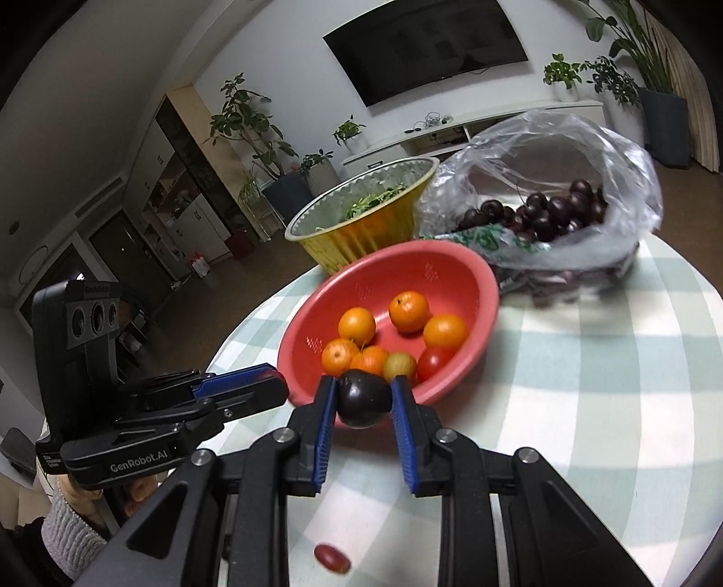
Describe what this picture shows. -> A black gripper holds a dark round fruit in front of a red bowl of small fruits on a checked tablecloth, with a yellow colander, a plastic bag of dark fruit, potted plants and a wall-mounted TV behind.
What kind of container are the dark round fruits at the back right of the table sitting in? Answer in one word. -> Bag
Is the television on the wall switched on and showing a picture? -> No, its screen is dark.
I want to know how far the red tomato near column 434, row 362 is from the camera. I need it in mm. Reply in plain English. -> Close to 194 mm.
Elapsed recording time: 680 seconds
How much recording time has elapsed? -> The elapsed recording time is 680 seconds.
